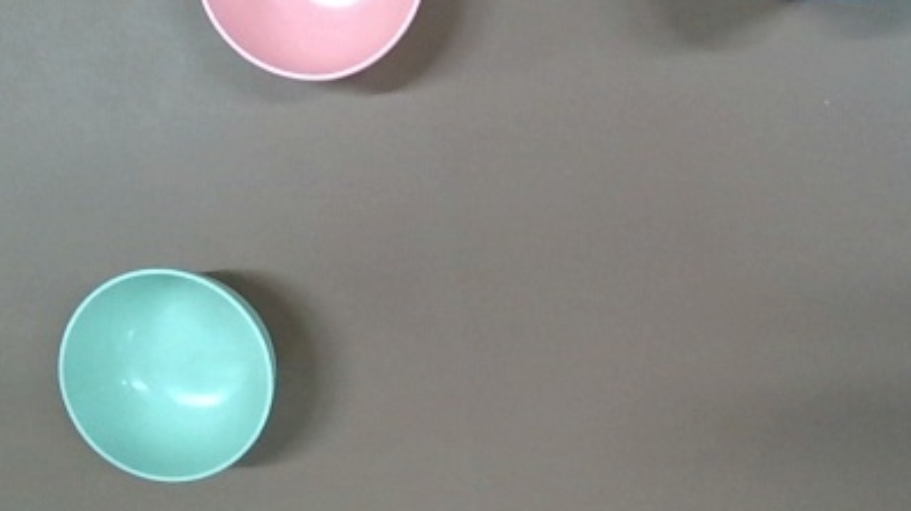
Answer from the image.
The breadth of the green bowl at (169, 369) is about 13.0 centimetres.
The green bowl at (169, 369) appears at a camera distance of 59.3 centimetres.
